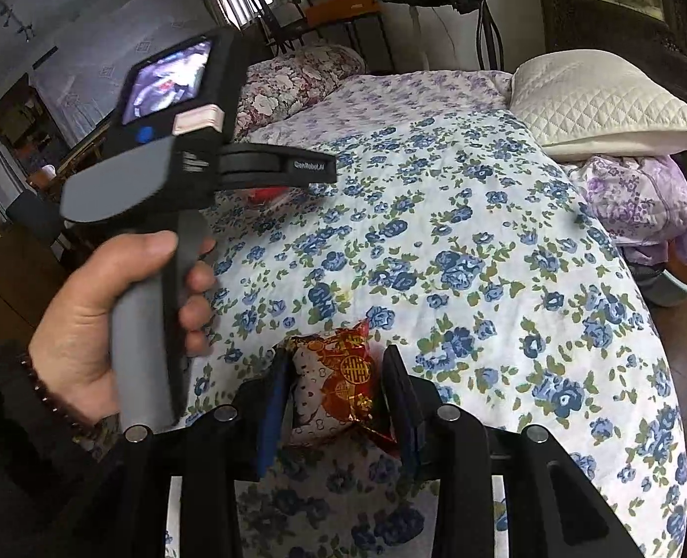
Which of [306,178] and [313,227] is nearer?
[306,178]

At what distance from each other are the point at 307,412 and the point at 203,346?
8.1 cm

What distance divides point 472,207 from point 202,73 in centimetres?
17.1

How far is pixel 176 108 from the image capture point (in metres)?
0.114

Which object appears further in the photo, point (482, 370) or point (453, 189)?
point (453, 189)

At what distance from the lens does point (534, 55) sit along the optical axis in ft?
2.466

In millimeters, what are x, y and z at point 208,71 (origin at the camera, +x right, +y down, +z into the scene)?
(-67, -104, 116)

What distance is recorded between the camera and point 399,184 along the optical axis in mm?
211

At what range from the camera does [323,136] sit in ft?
2.299

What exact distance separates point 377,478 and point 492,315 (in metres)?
0.084

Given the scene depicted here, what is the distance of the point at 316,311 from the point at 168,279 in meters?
0.076

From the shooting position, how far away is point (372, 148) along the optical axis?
10.34 inches

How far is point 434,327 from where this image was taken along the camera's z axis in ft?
0.429

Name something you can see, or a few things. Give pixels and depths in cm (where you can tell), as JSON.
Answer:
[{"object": "white quilted pillow", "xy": [598, 102]}, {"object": "crumpled purple-flowered cloth", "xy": [633, 201]}, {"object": "blue-flowered quilt", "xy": [460, 239], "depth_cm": 15.8}]

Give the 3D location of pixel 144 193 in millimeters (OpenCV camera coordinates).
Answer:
(-74, -32, 93)

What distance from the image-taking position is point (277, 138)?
86.3 cm

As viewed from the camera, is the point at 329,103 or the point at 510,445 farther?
the point at 329,103

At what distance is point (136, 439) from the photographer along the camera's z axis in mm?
56
